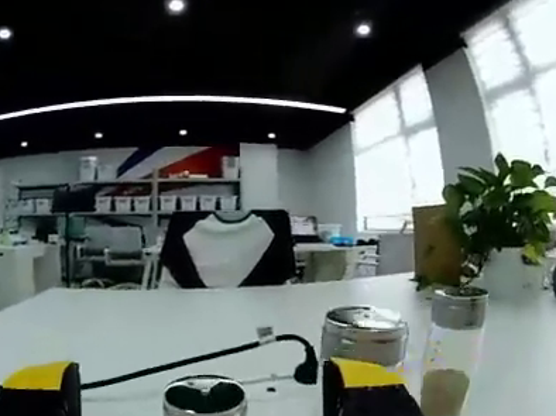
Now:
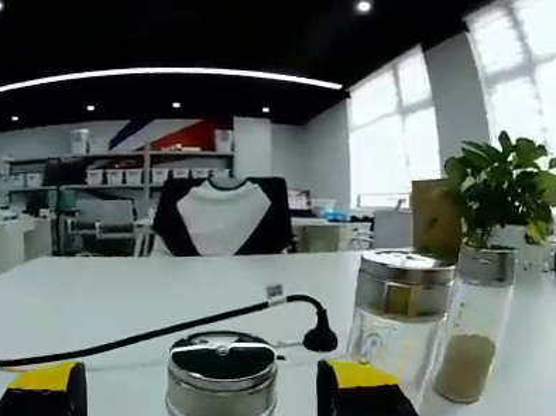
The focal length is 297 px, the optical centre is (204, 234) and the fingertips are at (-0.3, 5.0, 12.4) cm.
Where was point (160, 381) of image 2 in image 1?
[157, 412]
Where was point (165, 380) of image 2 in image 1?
[161, 412]
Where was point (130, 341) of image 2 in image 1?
[134, 376]
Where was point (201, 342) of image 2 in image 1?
[189, 383]
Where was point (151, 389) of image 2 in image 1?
out of view
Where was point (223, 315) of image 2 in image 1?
[218, 353]
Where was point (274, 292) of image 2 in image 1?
[265, 333]
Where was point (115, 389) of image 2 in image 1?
out of view
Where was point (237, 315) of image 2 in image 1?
[231, 353]
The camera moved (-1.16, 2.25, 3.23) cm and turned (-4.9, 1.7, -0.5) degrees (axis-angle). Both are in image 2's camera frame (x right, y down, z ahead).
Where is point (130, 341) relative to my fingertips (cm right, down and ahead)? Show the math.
In image 1: (134, 376)
Lens distortion: too large to triangulate
Depth ≈ 23.8 cm
Right of the camera ≈ -6.3 cm
Down from the camera ≈ 9.2 cm
Offset = (right, down, depth) − fingertips = (-6.3, 9.2, 23.8) − (-0.3, 5.0, 12.4) = (-6.0, 4.2, 11.4) cm
Between the fingers? no
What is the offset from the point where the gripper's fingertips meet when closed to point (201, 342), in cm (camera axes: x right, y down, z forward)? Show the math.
In image 1: (189, 383)
Lens distortion: noticeable, but triangulation still works here
With the camera's turn undone = (189, 383) rotated by (4.9, -1.7, 0.5) degrees = (180, 353)
Parallax in x = 180 − 201 = -21 px
Pixels from centre = 180 − 204 = -24 px
Depth = (focal length × move right − pixels from centre × move ahead) / parallax = (297 × (-1.16) − (-24) × 3.23) / (-21) = (-344.52 − (-77.52)) / (-21) = -267 / (-21) = 12.7 cm
Right of the camera ≈ -0.1 cm
Down from the camera ≈ 4.9 cm
Offset = (right, down, depth) − fingertips = (-0.1, 4.9, 12.7) − (-0.3, 5.0, 12.4) = (0.2, -0.1, 0.3) cm
Between the fingers? yes
